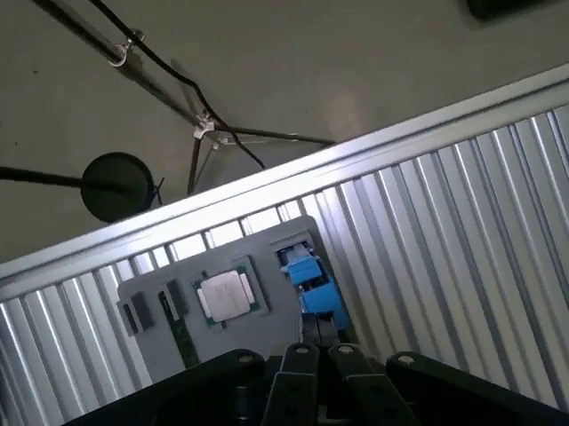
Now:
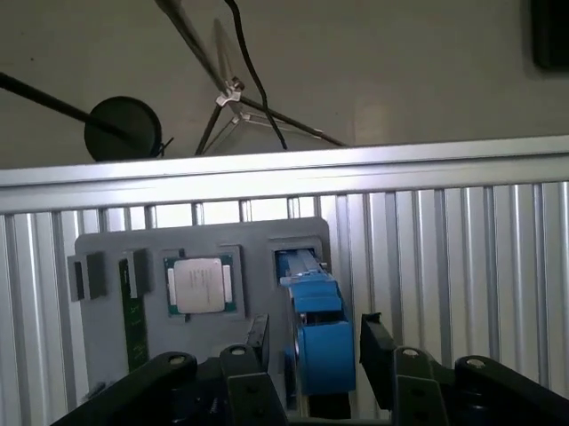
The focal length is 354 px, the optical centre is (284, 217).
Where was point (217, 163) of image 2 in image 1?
[212, 195]
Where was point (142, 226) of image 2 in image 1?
[167, 262]
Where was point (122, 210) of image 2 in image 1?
[147, 254]
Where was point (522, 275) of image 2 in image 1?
[482, 214]
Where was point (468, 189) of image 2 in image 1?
[418, 158]
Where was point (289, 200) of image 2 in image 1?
[277, 208]
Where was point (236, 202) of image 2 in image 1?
[235, 222]
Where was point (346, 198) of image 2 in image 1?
[322, 193]
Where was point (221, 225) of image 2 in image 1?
[229, 244]
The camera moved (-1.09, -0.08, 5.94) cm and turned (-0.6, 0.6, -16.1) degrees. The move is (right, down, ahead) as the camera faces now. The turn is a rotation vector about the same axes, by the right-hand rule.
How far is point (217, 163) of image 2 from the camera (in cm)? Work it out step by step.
In image 1: (212, 195)
Lens distortion: small
With the camera's turn undone = (212, 195) rotated by (0.6, -0.6, 16.1) degrees = (218, 172)
Parallax in y = 172 - 163 = 9 px, too small to triangulate
Depth ≈ 28.7 cm
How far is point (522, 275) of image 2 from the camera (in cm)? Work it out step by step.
In image 1: (482, 214)
Lens distortion: small
With the camera's turn undone = (482, 214) rotated by (0.6, -0.6, 16.1) degrees = (471, 265)
Parallax in x = 471 - 522 = -51 px
Pixels from centre = 471 - 284 = 187 px
Depth = (focal length * move right - pixels from centre * move ahead) / parallax = (354 * (-1.09) - 187 * 5.94) / (-51) = (-385.86 - 1110.78) / (-51) = -1496.64 / (-51) = 29.3 cm
